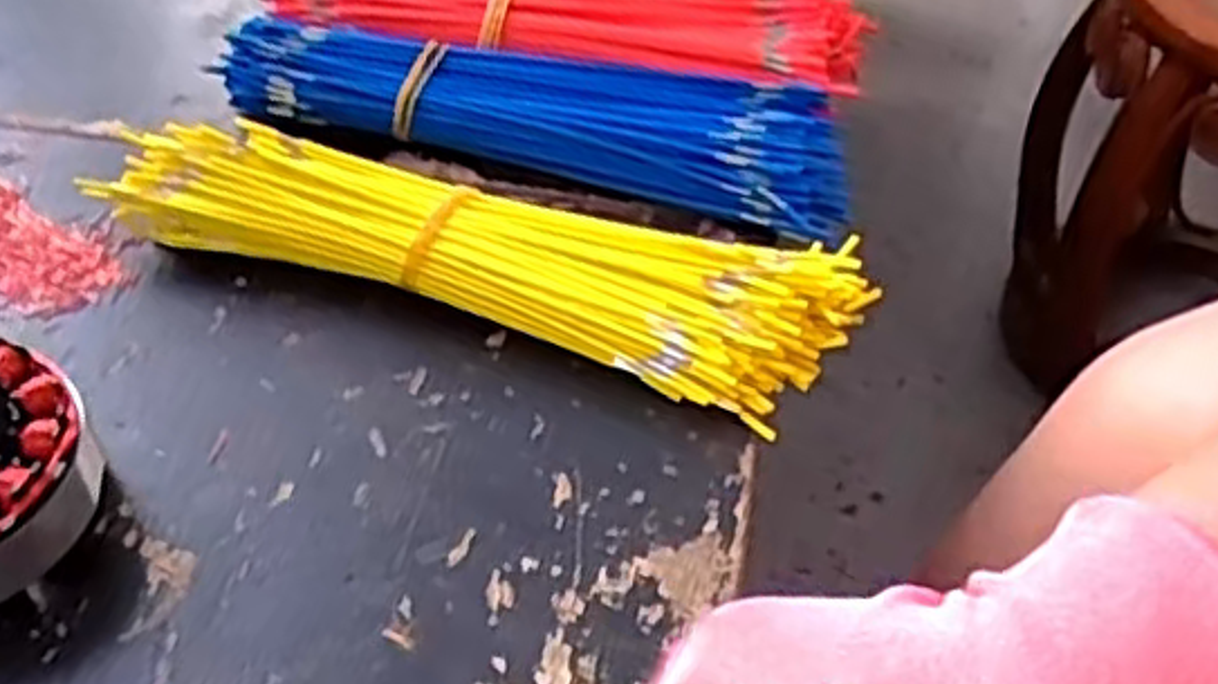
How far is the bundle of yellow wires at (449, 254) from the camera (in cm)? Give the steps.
Endpoints: (75, 184), (849, 335)
Physical size: about 27.6 cm
Size in the image = sqrt((849 - 75)^2 + (335 - 184)^2) = 789 px
Focal length: about 1270 px
Depth = focal length * physical size / size in the image = 1270 * 27.6 / 789 = 44.4 cm
